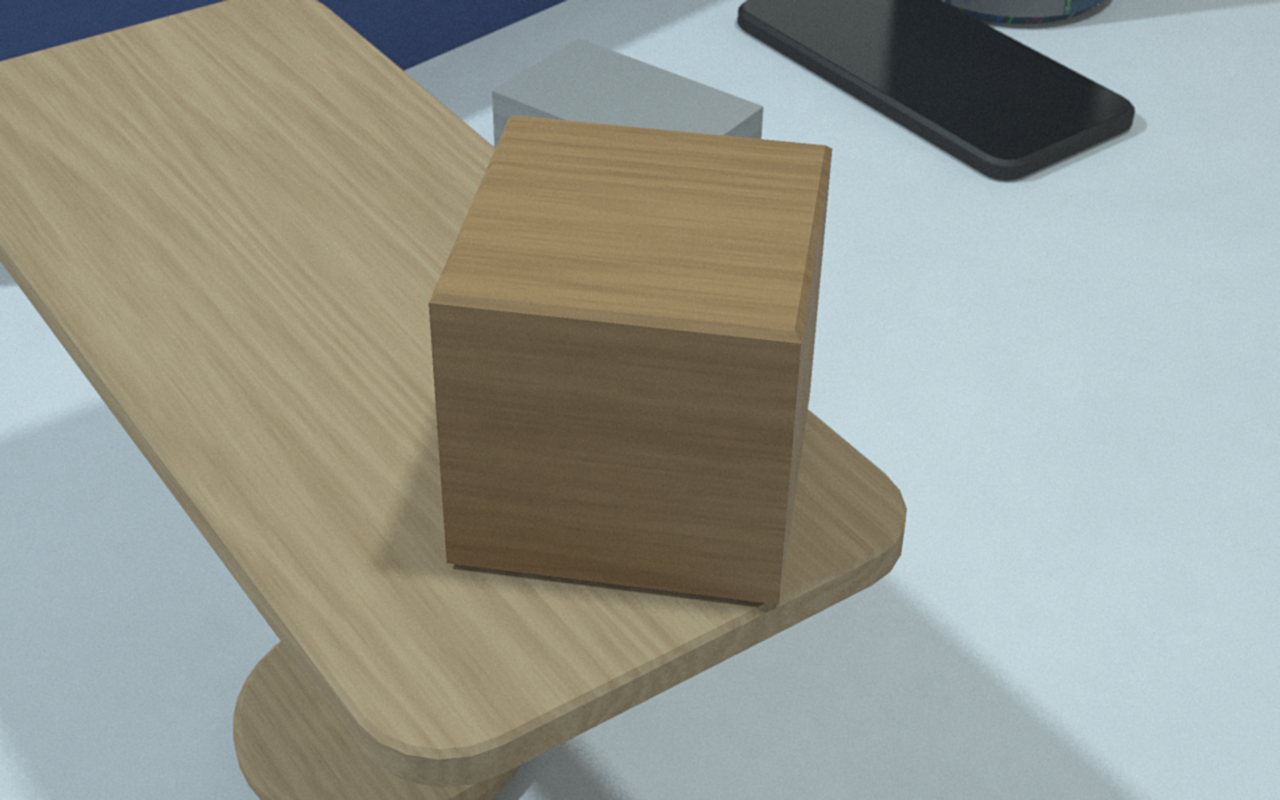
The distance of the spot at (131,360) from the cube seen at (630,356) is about 11.4 cm.
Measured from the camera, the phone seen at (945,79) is 65.6 cm away.
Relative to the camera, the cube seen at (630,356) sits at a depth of 25.6 cm.
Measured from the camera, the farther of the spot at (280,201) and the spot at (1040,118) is the spot at (1040,118).
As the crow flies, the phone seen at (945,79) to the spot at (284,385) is 39.0 cm.
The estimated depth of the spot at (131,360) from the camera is 32.8 cm.
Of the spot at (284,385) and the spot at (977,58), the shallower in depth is the spot at (284,385).
